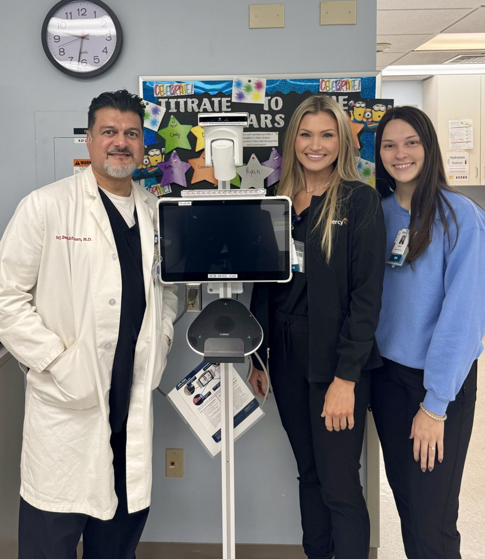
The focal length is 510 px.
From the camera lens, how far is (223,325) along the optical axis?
4.83 feet

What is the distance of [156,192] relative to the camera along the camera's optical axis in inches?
78.9

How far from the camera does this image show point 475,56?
5501 millimetres

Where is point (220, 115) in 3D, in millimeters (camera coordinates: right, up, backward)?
(-63, 465, -1433)

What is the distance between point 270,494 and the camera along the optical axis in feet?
6.96

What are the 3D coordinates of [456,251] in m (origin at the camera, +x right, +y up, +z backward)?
(0.59, 0.08, -1.42)

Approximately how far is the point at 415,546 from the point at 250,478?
72 cm

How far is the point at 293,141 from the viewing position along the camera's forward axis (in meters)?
1.61

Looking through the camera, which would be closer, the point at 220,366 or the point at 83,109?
the point at 220,366

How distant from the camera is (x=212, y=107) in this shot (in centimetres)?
195

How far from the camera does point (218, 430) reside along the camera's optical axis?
64.9 inches

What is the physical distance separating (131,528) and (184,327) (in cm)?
74

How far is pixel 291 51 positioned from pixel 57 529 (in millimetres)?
1840

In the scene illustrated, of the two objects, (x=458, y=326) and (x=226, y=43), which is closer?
(x=458, y=326)

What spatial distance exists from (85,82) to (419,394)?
5.40 ft

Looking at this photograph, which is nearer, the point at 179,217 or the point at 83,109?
the point at 179,217

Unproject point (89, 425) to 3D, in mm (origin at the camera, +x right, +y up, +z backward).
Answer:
(-455, -436, -1521)

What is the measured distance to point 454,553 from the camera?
148cm

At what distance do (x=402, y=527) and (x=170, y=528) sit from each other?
0.98 m

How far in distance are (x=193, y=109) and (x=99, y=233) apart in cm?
71

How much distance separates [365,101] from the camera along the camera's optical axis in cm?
194
